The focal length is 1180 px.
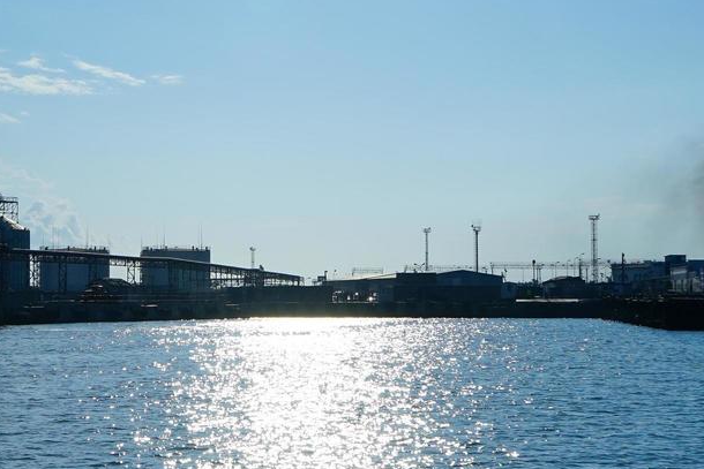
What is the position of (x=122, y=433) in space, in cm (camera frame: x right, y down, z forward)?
(-847, 740, 4300)

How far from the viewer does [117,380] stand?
68976 millimetres

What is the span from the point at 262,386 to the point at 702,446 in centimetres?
3250

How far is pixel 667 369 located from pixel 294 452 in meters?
48.5

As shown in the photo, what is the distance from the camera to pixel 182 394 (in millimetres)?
61292

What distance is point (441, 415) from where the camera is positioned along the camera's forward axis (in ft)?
172

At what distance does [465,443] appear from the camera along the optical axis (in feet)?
139

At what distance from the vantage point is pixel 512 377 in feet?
253

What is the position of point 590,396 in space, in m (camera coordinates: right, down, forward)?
(11.79, 8.18, 61.26)

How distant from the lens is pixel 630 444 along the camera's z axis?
4181 centimetres

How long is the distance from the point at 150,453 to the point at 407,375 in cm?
4375

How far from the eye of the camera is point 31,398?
55.6 m

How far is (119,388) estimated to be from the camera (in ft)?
208

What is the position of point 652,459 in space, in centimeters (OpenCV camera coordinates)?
(921, 699, 3814)

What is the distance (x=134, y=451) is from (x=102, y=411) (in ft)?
42.6

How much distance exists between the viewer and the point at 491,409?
55341mm

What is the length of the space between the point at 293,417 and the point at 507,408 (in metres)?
10.5
